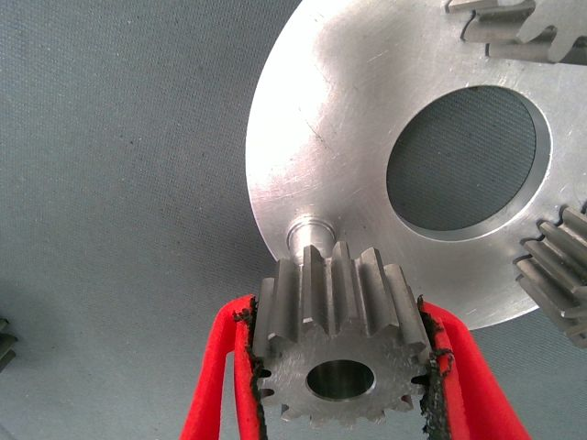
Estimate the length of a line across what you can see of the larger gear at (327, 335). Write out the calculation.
True span: about 3.7 cm
Endpoints: (253, 346), (422, 322)
Apparent span = sqrt((422 - 253)^2 + (346 - 322)^2) = 171 px
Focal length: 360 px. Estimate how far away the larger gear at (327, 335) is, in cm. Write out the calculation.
Distance from the camera = focal length * true span / apparent span = 360 * 3.7 / 171 = 7.8 cm
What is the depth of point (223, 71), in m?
0.104
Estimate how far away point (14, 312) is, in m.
0.145
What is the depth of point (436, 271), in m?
0.132
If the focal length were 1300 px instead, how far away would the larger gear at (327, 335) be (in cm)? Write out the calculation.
Distance from the camera = focal length * true span / apparent span = 1300 * 3.7 / 171 = 28.1 cm
